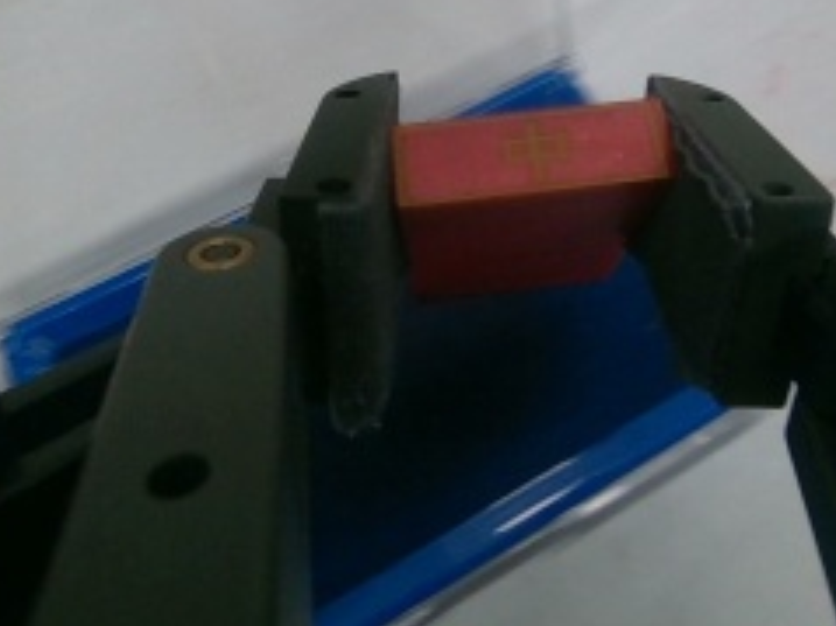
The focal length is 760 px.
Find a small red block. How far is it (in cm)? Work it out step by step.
Location: (526, 187)
Edge pixels: (401, 213), (662, 186)
Apparent span = √((662 − 401)² + (213 − 186)²) = 262 px
True span ≈ 3.4 cm
Distance from the camera = focal length × true span / apparent span = 760 × 3.4 / 262 = 9.9 cm
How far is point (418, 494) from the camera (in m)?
0.14
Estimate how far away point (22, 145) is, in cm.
18.3
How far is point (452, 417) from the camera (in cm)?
14.7
